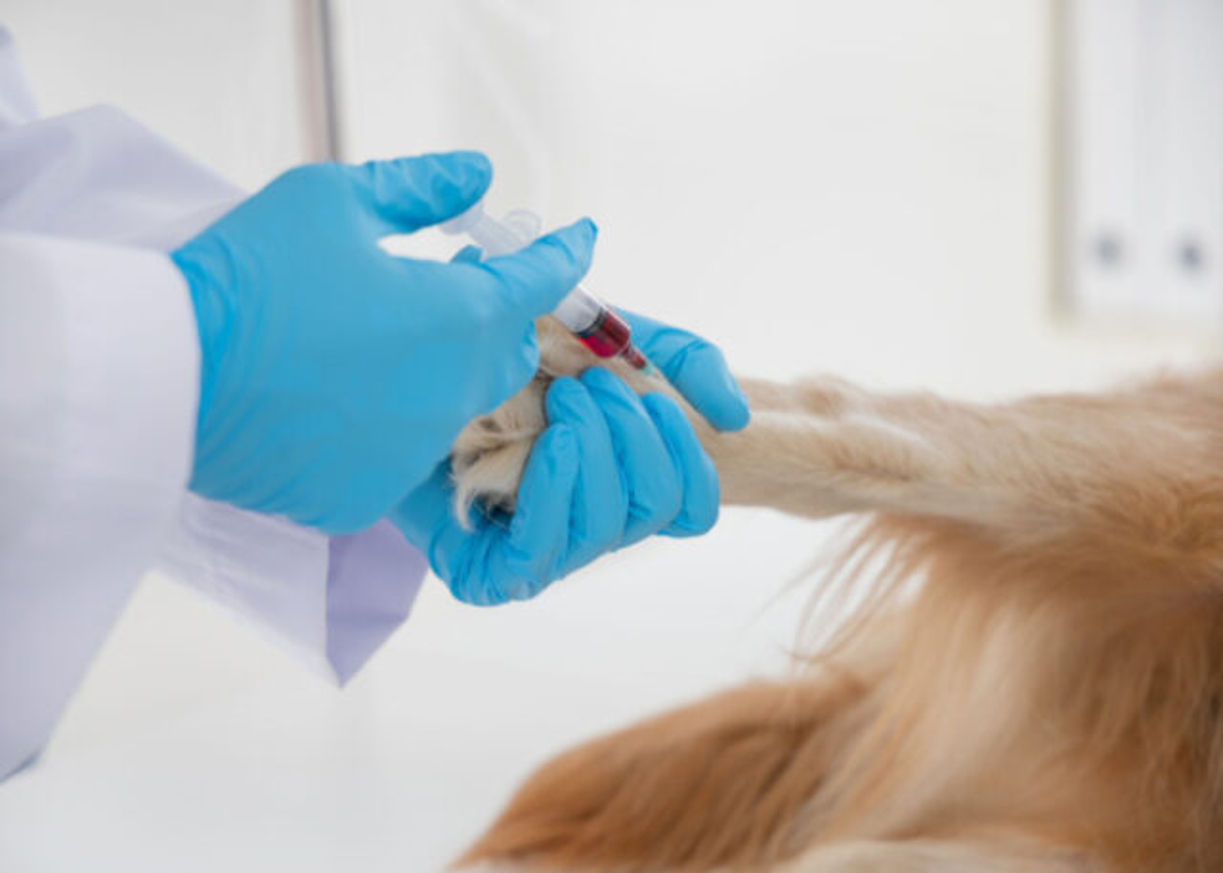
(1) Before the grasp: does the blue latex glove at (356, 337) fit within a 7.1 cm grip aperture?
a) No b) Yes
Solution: a) No
